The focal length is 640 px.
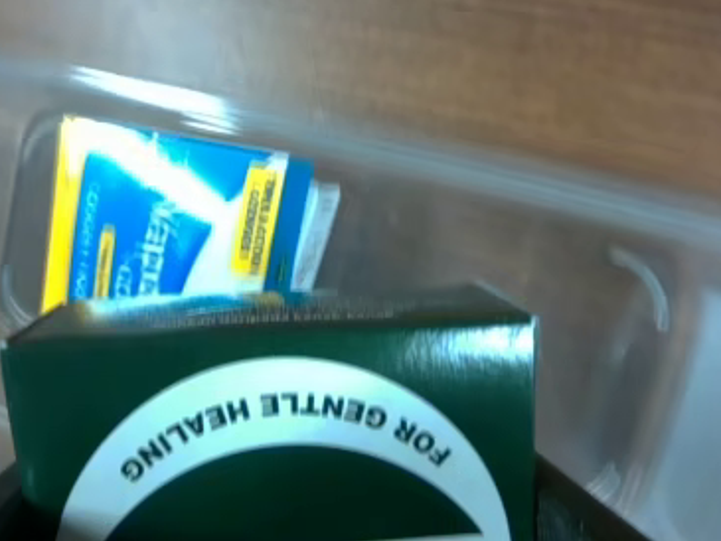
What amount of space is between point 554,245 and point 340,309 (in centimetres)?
18.3

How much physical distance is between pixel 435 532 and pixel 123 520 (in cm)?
3.7

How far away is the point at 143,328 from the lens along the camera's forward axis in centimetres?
7.4

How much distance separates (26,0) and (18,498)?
29.1 cm

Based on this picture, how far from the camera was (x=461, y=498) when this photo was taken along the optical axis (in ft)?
0.260

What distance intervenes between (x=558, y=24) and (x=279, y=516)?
0.220 metres

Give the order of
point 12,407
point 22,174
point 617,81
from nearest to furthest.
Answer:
point 12,407 < point 617,81 < point 22,174

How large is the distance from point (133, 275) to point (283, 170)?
0.061 metres

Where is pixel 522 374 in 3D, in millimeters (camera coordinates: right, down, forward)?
(19, 12, 79)

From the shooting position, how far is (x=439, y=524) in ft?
0.260

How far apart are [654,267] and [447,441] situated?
190 millimetres

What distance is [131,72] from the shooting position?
0.909 feet

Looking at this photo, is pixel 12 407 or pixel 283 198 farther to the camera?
pixel 283 198

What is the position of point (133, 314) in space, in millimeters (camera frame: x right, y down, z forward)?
(-30, 6, 82)

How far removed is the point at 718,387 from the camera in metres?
0.241

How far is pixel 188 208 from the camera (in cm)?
19.6

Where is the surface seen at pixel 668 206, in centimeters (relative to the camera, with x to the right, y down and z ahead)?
(10.9, -2.3, 23.9)

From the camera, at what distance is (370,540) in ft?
0.257

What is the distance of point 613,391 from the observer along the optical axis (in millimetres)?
248

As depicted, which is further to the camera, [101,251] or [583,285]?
[583,285]

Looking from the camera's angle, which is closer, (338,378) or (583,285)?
(338,378)

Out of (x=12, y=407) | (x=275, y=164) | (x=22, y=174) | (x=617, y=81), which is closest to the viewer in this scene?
(x=12, y=407)

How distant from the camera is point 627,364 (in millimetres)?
246
